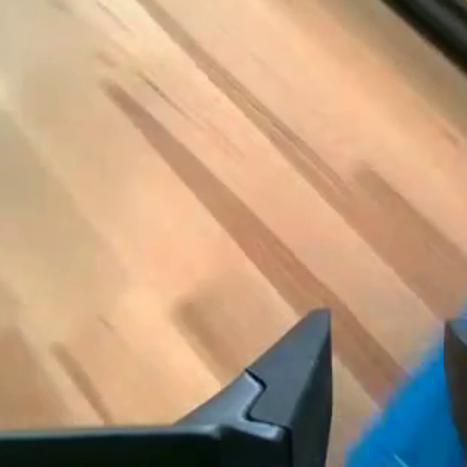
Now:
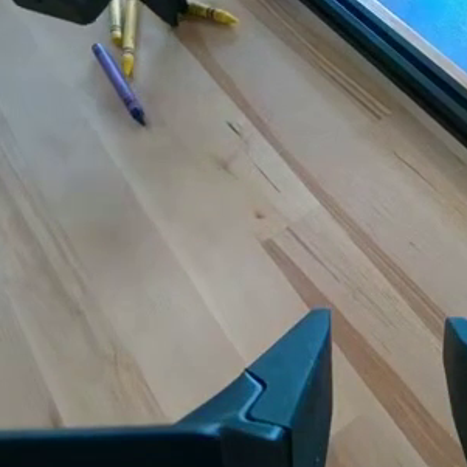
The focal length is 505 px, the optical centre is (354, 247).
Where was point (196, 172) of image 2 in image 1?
[24, 12]
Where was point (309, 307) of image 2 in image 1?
[166, 160]
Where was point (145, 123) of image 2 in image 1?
out of view
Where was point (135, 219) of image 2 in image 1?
out of view
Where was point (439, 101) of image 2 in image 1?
out of view
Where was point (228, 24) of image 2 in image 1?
out of view
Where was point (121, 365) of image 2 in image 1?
out of view
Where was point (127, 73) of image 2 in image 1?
out of view
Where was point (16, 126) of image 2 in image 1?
out of view
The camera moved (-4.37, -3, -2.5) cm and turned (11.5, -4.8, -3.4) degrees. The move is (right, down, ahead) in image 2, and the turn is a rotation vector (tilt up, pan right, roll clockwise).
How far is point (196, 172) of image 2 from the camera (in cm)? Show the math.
Same point in image 1: (24, 12)
Lens distortion: too large to triangulate
Depth ≈ 32.1 cm
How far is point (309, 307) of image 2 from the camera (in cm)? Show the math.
Same point in image 1: (166, 160)
Lens distortion: small
Corrected for the turn = (166, 160) rotated by (-11.5, 4.8, 3.4) degrees = (218, 254)
Disparity in x = 218 − 309 = -91 px
Pixels from centre = 218 − 354 = -136 px
Depth = (focal length × move right − pixels from centre × move ahead) ÷ disparity = (505 × (-4.37) − (-136) × (-2.5)) ÷ (-91) = (-2206.85 − 340) ÷ (-91) = -2546.85 ÷ (-91) = 28.0 cm
